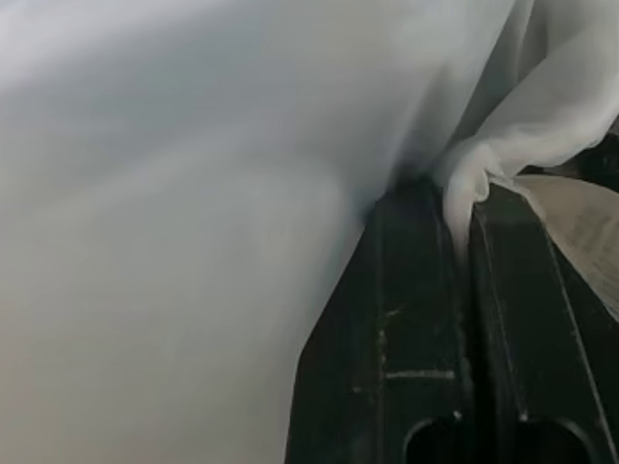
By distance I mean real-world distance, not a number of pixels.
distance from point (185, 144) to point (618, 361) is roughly 4.9 centimetres
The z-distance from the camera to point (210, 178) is 8.0 centimetres.
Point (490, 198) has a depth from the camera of 7.9 centimetres.
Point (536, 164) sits 8.8 centimetres from the camera.
